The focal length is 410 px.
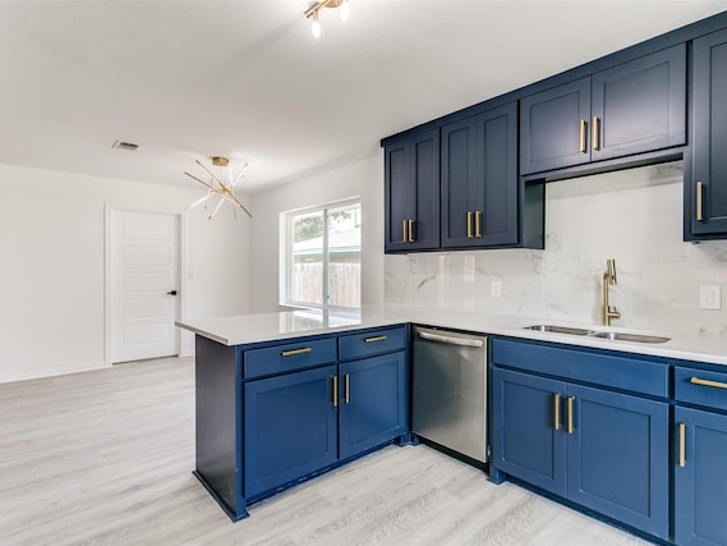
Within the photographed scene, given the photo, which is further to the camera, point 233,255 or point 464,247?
point 233,255

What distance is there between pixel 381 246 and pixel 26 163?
380 centimetres

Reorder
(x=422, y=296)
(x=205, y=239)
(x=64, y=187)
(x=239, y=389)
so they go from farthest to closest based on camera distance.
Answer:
(x=205, y=239), (x=64, y=187), (x=422, y=296), (x=239, y=389)

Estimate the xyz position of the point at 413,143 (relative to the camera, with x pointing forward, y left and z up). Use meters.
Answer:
(3.22, -0.40, 1.03)

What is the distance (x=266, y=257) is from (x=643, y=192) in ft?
15.3

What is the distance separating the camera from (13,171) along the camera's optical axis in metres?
4.51

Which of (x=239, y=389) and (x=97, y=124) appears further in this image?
(x=97, y=124)

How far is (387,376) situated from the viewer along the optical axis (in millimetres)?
2652

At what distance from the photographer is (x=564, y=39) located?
1951 mm

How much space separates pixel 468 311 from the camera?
123 inches

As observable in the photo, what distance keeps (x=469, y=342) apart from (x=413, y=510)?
94 centimetres

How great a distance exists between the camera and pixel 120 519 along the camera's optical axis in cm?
203

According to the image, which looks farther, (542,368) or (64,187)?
(64,187)

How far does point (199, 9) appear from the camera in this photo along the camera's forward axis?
5.81 feet

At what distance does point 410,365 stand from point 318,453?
0.85 meters

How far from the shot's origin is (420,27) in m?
1.87

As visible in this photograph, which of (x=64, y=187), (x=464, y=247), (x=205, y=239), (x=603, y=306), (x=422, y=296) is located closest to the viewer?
(x=603, y=306)

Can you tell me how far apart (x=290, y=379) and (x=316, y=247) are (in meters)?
3.05

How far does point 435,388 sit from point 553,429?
778 mm

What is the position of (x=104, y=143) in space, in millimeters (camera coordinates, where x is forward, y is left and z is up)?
(3669, 2269, 1133)

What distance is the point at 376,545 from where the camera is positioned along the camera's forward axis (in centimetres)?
180

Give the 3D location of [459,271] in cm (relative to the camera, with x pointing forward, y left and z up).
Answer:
(324, -78, 1)

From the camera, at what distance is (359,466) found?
8.24 feet
